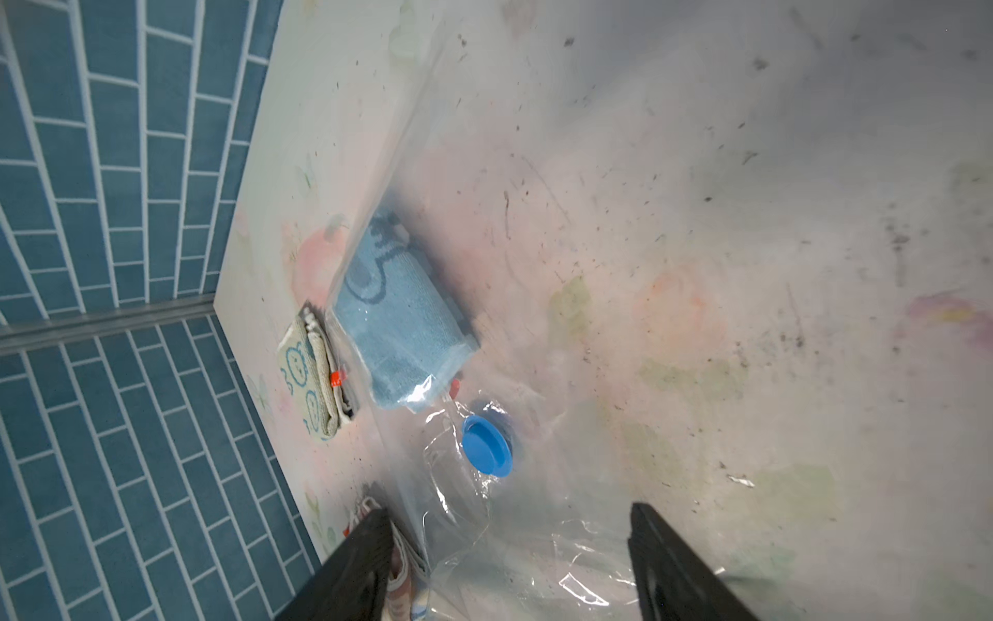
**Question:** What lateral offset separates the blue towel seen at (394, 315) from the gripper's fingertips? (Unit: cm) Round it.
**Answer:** Left 9 cm.

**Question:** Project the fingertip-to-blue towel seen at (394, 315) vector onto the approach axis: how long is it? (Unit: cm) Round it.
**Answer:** Approx. 18 cm.

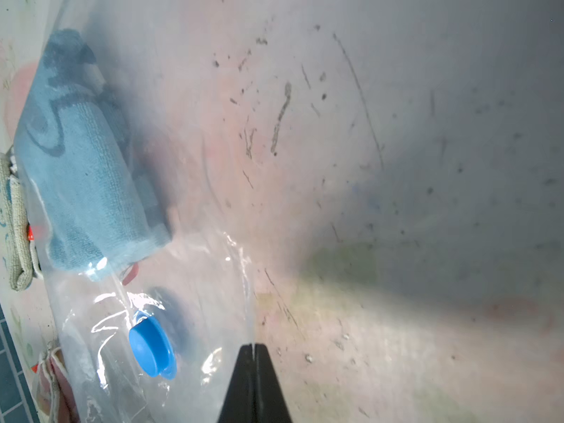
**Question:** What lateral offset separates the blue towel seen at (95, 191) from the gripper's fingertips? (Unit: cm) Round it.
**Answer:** Left 10 cm.

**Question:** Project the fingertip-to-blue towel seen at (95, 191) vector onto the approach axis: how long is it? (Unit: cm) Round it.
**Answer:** Approx. 7 cm.

